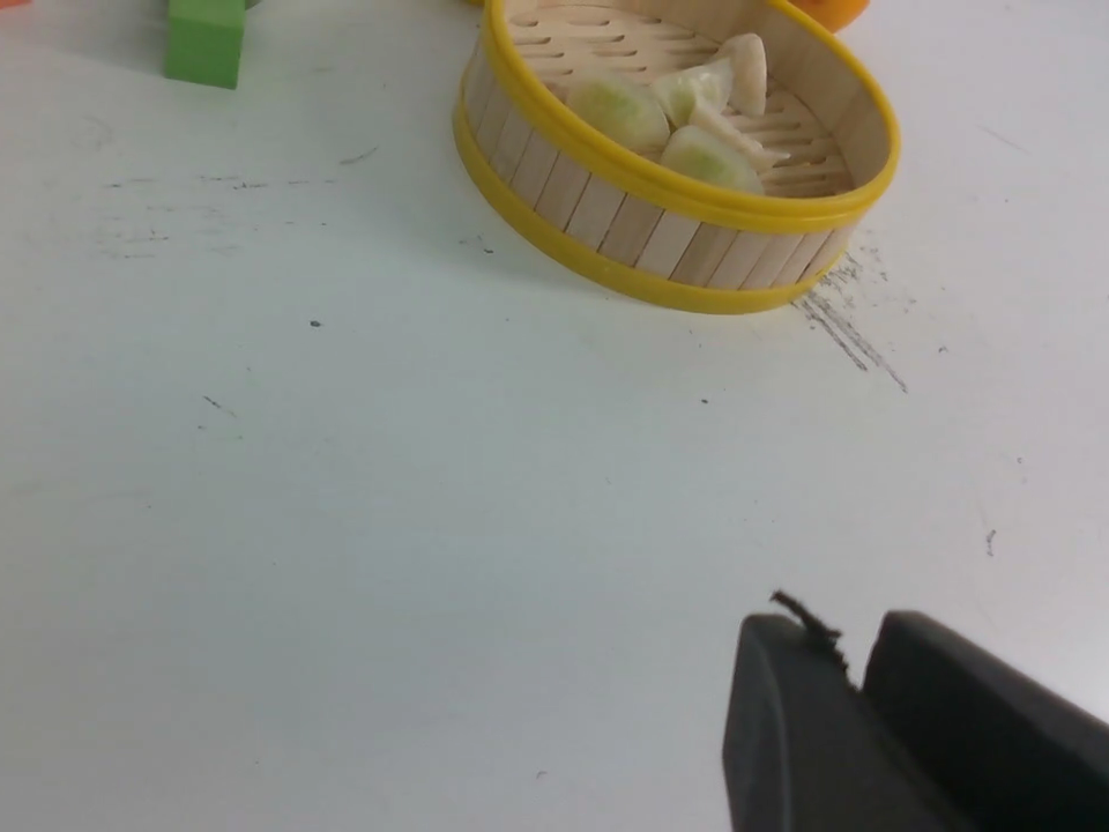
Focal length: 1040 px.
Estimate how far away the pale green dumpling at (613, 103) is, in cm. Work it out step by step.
Actual span ~ 5.6 cm
Opposite edges: (572, 79), (668, 136)
Span in pixels = sqrt((668 - 572)**2 + (136 - 79)**2) = 112 px
Distance = focal length * actual span / span in pixels = 1040 * 5.6 / 112 = 52.0 cm
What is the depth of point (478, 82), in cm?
51.1
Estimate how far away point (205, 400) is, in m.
0.399
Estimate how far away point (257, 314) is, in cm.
43.4
